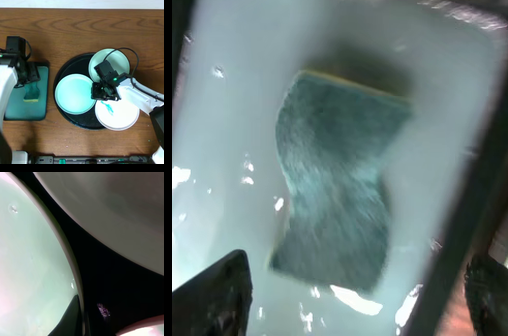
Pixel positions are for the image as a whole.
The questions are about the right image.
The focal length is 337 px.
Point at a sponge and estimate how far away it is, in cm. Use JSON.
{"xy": [335, 190], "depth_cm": 18.1}
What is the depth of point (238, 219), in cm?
20.9
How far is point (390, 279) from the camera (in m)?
0.219
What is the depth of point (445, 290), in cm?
22.1
